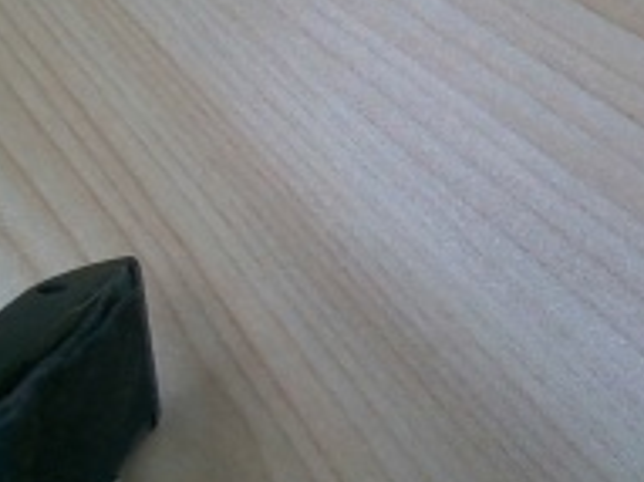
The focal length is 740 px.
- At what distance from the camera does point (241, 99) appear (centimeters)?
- ~12.3 cm
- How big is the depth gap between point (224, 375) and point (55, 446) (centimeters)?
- ~3.6 cm
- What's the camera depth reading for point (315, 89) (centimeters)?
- ~12.2 cm
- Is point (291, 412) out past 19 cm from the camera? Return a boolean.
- false
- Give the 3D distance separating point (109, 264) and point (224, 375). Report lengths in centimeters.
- ~2.7 cm
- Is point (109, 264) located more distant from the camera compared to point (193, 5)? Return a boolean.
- false
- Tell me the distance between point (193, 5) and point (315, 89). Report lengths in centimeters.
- ~3.0 cm
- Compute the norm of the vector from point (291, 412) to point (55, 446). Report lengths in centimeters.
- ~3.7 cm
